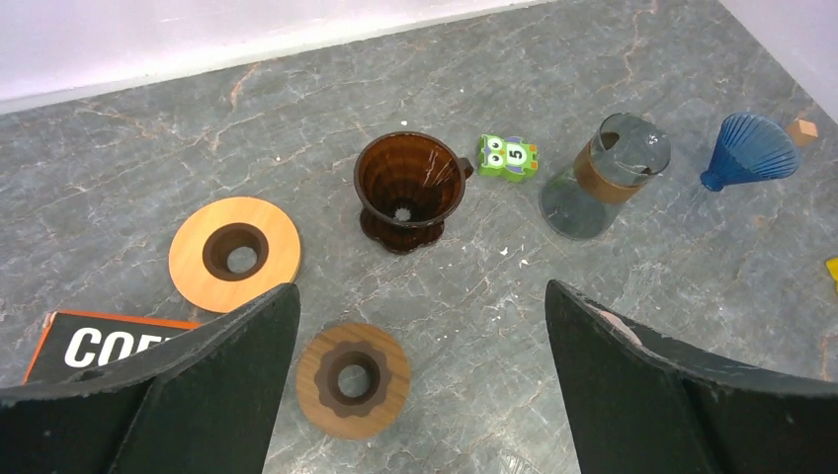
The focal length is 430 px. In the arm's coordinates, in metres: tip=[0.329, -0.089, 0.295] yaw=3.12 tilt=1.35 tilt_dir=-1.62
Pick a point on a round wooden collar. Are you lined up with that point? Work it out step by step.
Round wooden collar: at (236, 222)
Spot straight below the gripper: (389, 388)
Gap right in the picture ≈ -0.154 m
Gap up in the picture ≈ 0.155 m
Picture right, in the arm's axes = (cos(yaw), sin(yaw)) = (cos(3.12), sin(3.12)) = (-1.000, 0.022)
Picture up, in the arm's axes = (-sin(yaw), cos(yaw)) = (-0.022, -1.000)
Move = gap right × picture right + gap up × picture up = -0.154 × (-1.000, 0.022) + 0.155 × (-0.022, -1.000) = (0.151, -0.158) m
Target = tip + move = (0.329, -0.089) + (0.151, -0.158) = (0.480, -0.247) m
Length of the move = √(0.151² + (-0.158)²) = 0.219 m
Lined up (within 0.02 m)? 0.219 ≥ 0.02, so no
